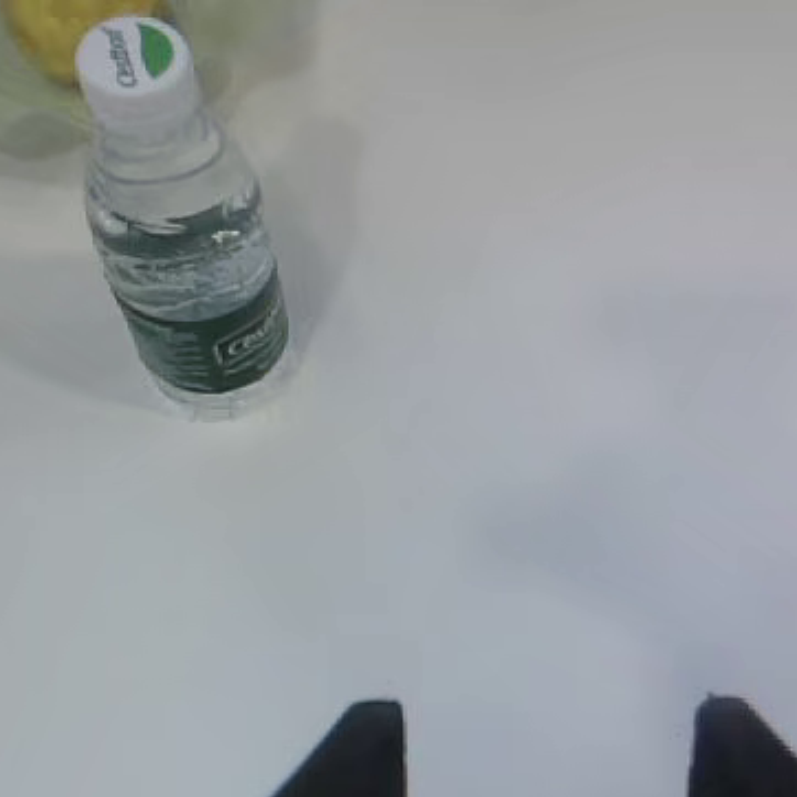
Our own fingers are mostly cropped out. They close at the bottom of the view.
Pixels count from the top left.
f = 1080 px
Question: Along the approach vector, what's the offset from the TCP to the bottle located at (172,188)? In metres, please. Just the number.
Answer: 0.249

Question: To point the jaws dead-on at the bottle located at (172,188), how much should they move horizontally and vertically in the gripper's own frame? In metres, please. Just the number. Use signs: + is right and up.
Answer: [-0.115, 0.039]

